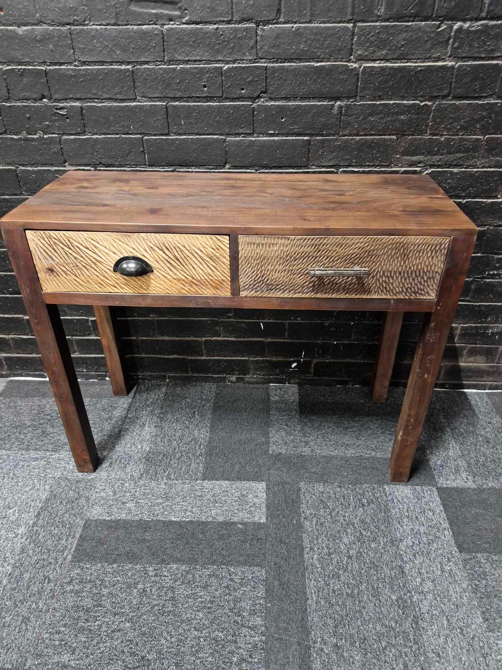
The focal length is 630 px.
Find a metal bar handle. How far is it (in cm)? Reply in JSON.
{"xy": [338, 272], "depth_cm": 136.5}
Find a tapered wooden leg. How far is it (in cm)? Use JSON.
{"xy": [429, 360], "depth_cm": 148.1}
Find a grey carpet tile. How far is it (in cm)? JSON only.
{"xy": [171, 542], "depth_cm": 153.8}
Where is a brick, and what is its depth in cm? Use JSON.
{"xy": [401, 41], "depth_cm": 156.4}
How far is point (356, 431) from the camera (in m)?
1.882
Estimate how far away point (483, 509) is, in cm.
163.2
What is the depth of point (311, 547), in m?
1.527
